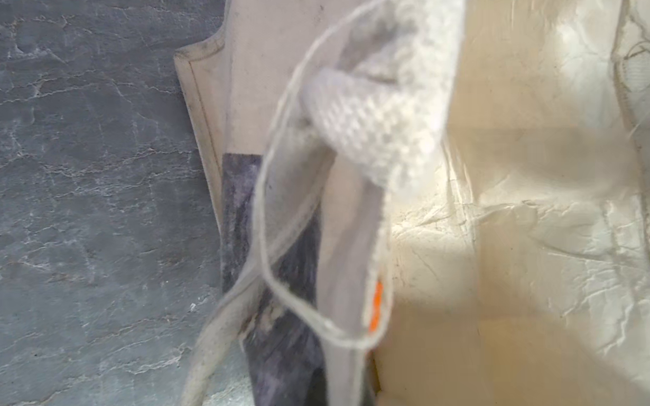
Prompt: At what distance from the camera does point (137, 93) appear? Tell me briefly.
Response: Somewhere near 29.4 cm.

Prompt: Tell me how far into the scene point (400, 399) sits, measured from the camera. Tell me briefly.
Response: I'd estimate 31.9 cm.

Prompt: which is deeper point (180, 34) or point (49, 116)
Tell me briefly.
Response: Point (180, 34) is the farther one.

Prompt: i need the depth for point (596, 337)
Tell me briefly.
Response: Somewhere near 23.1 cm.

